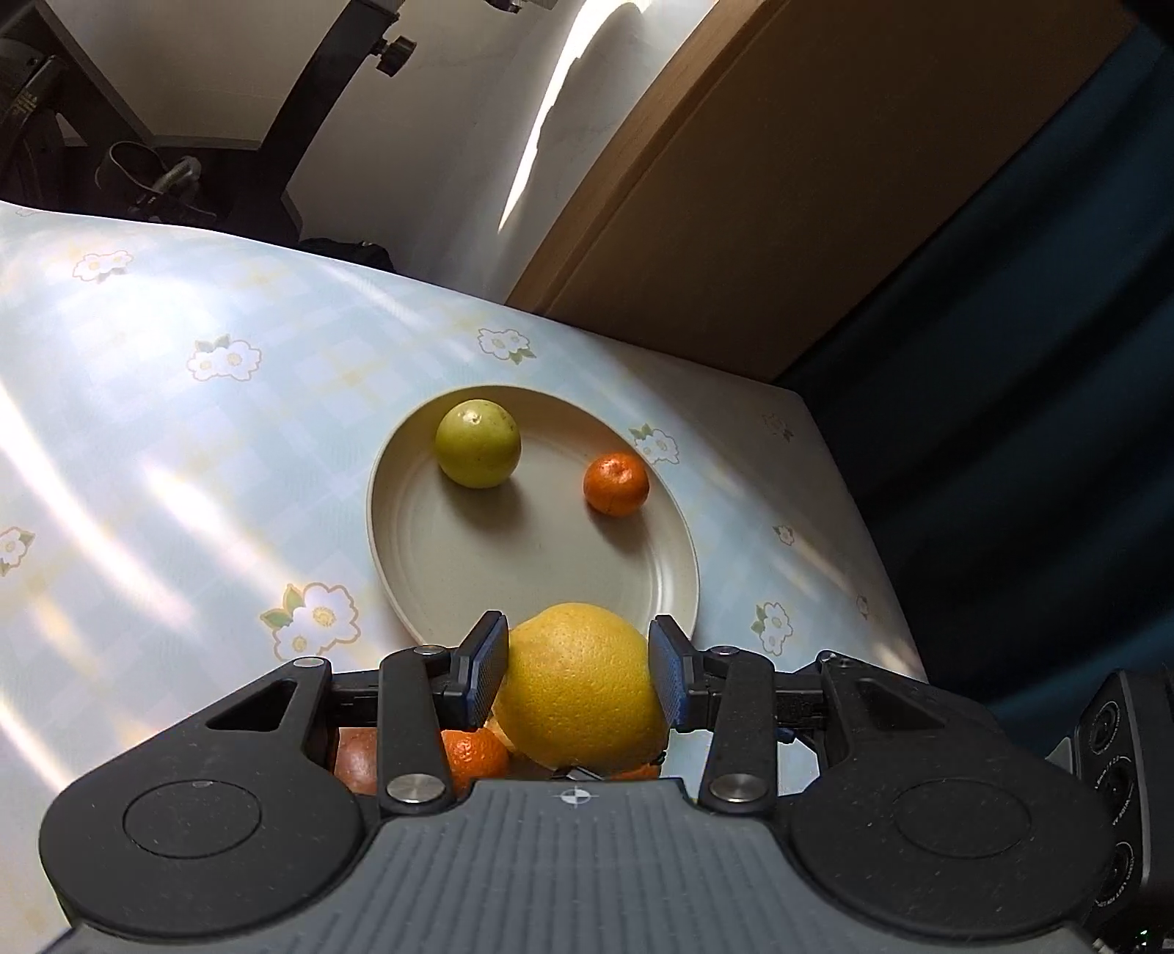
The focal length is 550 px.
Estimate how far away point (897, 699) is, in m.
0.076
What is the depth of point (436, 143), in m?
0.817
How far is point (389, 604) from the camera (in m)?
0.245
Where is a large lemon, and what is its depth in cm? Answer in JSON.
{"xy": [577, 697], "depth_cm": 13.9}
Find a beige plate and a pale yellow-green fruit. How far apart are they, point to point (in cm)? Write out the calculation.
Beige plate: pixel (519, 548), depth ~ 29.7 cm
Pale yellow-green fruit: pixel (478, 439), depth ~ 27.5 cm
Difference across the image ~ 6.1 cm
Depth difference = 29.7 - 27.5 = 2.2 cm
Distance = sqrt(difference across the image**2 + depth difference**2) = sqrt(6.1**2 + 2.2**2) = 6.5 cm
